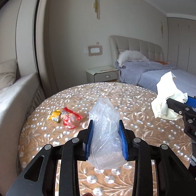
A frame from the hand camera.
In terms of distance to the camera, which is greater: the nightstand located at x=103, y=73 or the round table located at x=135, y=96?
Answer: nightstand
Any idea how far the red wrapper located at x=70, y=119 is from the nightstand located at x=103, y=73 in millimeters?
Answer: 1188
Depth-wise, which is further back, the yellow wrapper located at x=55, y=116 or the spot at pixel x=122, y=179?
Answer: yellow wrapper located at x=55, y=116
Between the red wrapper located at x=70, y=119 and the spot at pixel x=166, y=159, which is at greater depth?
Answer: red wrapper located at x=70, y=119
